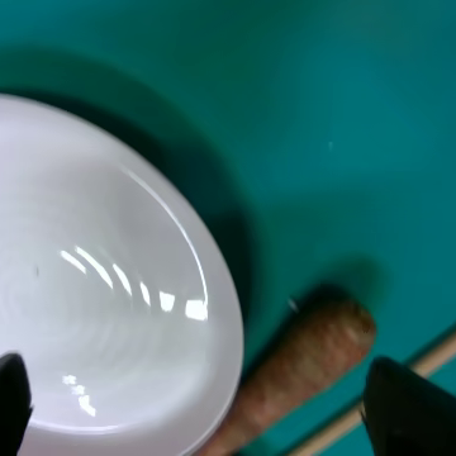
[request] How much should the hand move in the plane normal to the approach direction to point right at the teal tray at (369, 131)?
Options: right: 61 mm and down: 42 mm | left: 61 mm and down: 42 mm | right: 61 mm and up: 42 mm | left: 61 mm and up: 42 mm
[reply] right: 61 mm and up: 42 mm
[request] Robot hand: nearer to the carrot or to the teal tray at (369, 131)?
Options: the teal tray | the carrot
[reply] the carrot
